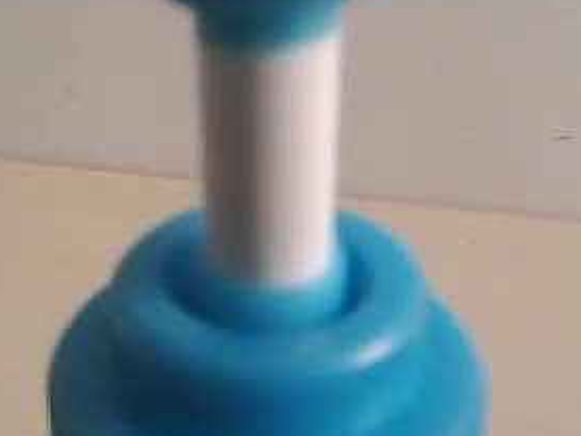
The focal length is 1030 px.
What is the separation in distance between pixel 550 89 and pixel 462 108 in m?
0.039

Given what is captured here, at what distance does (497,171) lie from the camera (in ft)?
1.634

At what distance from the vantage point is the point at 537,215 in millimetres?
504

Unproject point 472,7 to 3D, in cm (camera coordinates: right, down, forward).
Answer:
(7.9, -9.2, 46.0)

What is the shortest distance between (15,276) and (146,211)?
0.078 meters

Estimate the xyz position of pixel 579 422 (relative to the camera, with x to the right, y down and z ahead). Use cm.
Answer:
(10.3, 7.3, 38.2)

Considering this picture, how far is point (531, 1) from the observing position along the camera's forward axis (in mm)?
453

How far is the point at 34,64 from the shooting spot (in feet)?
1.695

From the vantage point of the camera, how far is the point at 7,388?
0.396 m

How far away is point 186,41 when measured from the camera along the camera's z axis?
0.495 m

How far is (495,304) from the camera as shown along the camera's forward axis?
0.443 m

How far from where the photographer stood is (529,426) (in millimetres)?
380

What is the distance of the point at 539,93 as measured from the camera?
47.5 centimetres

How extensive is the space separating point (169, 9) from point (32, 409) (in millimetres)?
203

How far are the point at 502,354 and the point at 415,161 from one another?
123 millimetres

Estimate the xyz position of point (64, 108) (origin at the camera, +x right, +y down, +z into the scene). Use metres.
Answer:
(-0.117, -0.056, 0.527)
